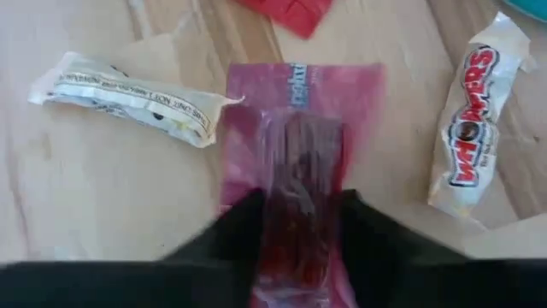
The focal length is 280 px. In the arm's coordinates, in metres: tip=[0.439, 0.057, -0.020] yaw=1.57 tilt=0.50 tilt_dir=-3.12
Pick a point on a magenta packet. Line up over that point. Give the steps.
Magenta packet: at (295, 162)
Going straight down, the gripper lands at: (298, 201)
Offset right in the image ≈ -0.003 m
Offset up in the image ≈ 0.013 m
Image right, in the arm's axes = (cos(yaw), sin(yaw)) = (cos(1.57), sin(1.57)) = (0.001, 1.000)
Image up, in the arm's axes = (-sin(yaw), cos(yaw)) = (-1.000, 0.001)
Move = offset right × image right + offset up × image up = -0.003 × (0.001, 1.000) + 0.013 × (-1.000, 0.001) = (-0.013, -0.003) m
New position = tip + move = (0.439, 0.057) + (-0.013, -0.003) = (0.426, 0.054) m
Length of the move = √((-0.013)² + (-0.003)²) = 0.013 m
Lined up already (within 0.02 m)? 0.013 < 0.02, so yes
